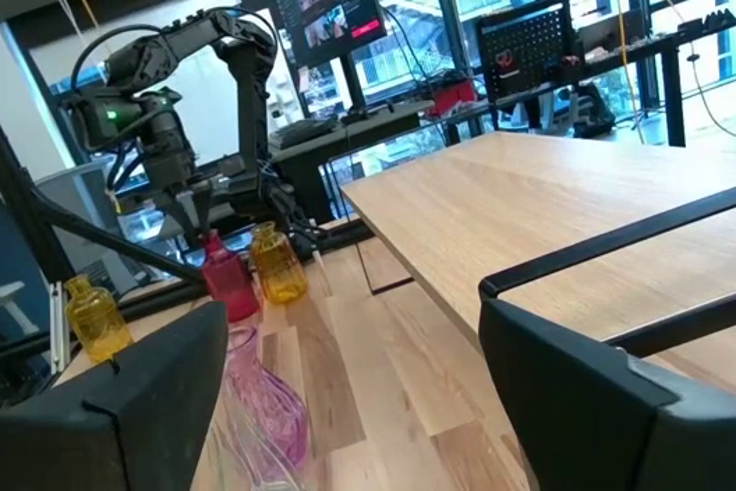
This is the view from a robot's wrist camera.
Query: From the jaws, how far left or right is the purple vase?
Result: left: 0.05 metres
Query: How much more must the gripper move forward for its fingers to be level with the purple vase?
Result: 0.25 metres
